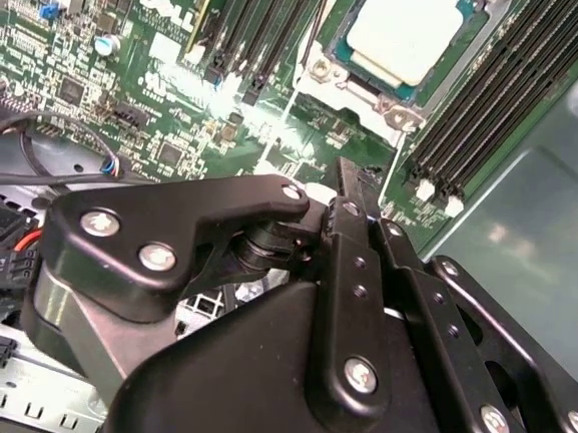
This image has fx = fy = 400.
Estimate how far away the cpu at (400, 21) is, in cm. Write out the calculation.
Physical size ~ 4.3 cm
Edges: (367, 0), (444, 50)
Apparent size = sqrt((444 - 367)**2 + (50 - 0)**2) = 92 px
Depth = focal length * physical size / apparent size = 400 * 4.3 / 92 = 18.7 cm
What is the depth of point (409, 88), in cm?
19.8
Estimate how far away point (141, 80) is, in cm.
20.4
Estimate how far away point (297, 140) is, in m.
0.22
